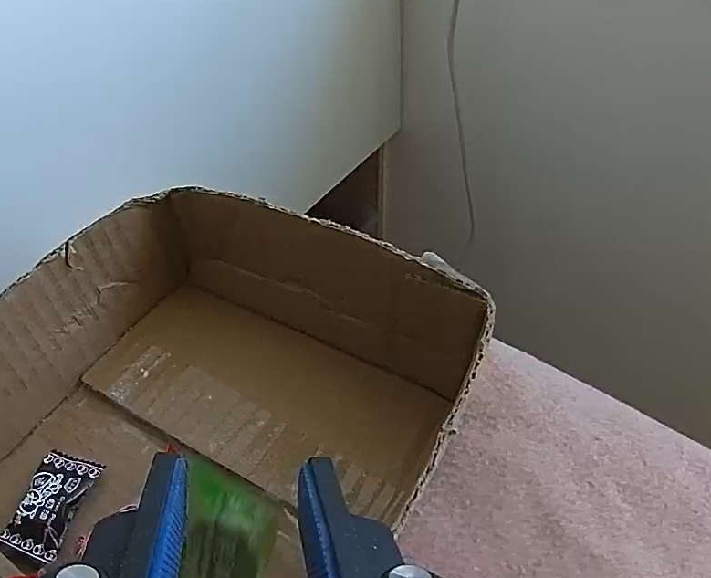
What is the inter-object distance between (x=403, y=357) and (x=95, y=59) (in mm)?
239

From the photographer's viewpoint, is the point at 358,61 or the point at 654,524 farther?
the point at 358,61

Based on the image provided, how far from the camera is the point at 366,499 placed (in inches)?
7.95

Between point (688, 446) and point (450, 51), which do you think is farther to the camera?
point (450, 51)

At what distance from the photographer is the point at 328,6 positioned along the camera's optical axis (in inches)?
18.35

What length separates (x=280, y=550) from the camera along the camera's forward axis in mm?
186

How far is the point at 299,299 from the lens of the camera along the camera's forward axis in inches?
9.97

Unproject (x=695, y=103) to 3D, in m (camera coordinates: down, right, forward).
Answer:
(-0.181, 0.341, 0.457)

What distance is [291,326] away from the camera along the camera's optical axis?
0.264 meters

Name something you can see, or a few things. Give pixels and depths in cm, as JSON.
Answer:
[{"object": "pink-covered counter", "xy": [643, 483], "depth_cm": 20.9}]

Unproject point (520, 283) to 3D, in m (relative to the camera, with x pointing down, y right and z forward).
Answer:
(-0.009, 0.209, 0.688)

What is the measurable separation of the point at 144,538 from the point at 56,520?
131 millimetres

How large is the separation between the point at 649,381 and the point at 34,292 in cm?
68.3

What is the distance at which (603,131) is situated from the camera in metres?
0.529

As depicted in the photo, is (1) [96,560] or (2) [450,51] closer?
(1) [96,560]

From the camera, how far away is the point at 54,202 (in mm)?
295

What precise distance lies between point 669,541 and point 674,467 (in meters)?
0.036

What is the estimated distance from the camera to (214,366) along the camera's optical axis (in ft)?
0.802
